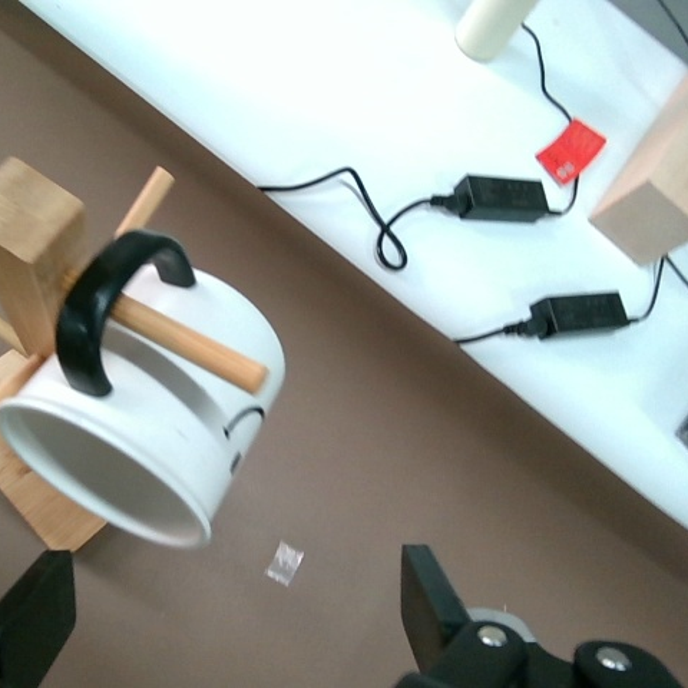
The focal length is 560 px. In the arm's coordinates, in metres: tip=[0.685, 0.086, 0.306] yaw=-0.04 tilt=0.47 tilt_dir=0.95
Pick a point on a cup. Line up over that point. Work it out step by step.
Cup: at (138, 433)
Where the gripper would land: (164, 536)
Offset right in the picture ≈ -0.032 m
Offset up in the picture ≈ 0.040 m
Picture right, in the arm's axes = (cos(yaw), sin(yaw)) = (cos(-0.04), sin(-0.04)) = (0.999, -0.040)
Picture up, in the arm's axes = (-sin(yaw), cos(yaw)) = (0.040, 0.999)
Move = offset right * picture right + offset up * picture up = -0.032 * (0.999, -0.040) + 0.040 * (0.040, 0.999) = (-0.030, 0.041) m
Target = tip + move = (0.685, 0.086) + (-0.030, 0.041) = (0.655, 0.127) m
Distance to move = sqrt((-0.030)^2 + 0.041^2) = 0.051 m
Lined up already (within 0.02 m)? 0.051 >= 0.02, so no
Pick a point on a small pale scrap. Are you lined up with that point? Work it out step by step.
Small pale scrap: at (288, 558)
Where the gripper would land: (164, 536)
Offset right in the picture ≈ 0.106 m
Offset up in the picture ≈ -0.020 m
Picture right, in the arm's axes = (cos(yaw), sin(yaw)) = (cos(-0.04), sin(-0.04)) = (0.999, -0.040)
Picture up, in the arm's axes = (-sin(yaw), cos(yaw)) = (0.040, 0.999)
Move = offset right * picture right + offset up * picture up = 0.106 * (0.999, -0.040) + (-0.020) * (0.040, 0.999) = (0.105, -0.024) m
Target = tip + move = (0.685, 0.086) + (0.105, -0.024) = (0.790, 0.062) m
Distance to move = sqrt(0.105^2 + (-0.024)^2) = 0.108 m
Lined up (within 0.02 m)? 0.108 >= 0.02, so no
